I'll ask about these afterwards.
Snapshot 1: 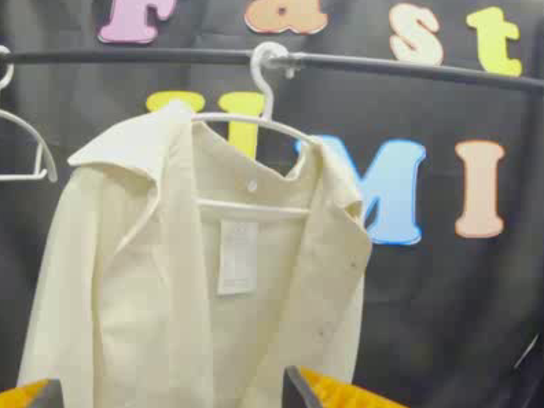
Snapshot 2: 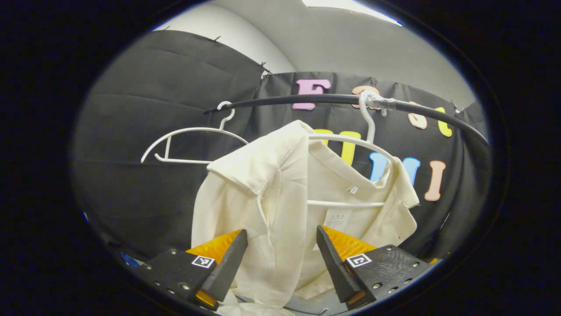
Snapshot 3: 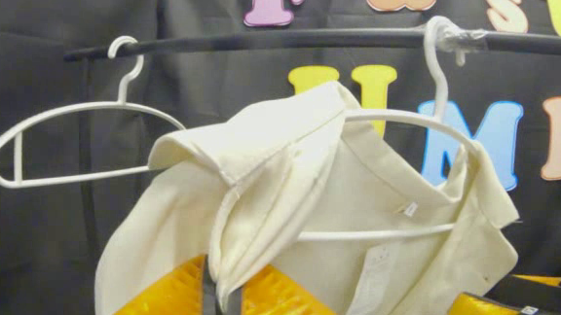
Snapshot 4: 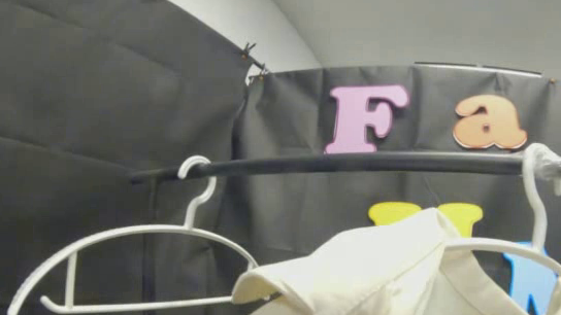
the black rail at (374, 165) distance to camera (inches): 11.7
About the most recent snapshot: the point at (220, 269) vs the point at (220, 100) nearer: point at (220, 269)
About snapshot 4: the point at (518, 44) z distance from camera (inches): 76.0
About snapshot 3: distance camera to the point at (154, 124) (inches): 41.0
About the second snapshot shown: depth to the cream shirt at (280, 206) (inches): 5.4
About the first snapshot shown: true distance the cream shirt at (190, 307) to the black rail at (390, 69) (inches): 15.6
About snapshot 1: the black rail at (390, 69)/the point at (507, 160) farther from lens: point at (507, 160)
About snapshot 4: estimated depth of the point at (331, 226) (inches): 38.2
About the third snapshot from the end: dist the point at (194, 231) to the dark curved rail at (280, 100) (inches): 12.1
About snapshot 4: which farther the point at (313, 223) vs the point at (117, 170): point at (313, 223)
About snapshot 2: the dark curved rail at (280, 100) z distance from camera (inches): 10.9
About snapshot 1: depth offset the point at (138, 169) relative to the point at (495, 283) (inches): -33.9
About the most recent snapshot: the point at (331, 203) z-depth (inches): 39.5
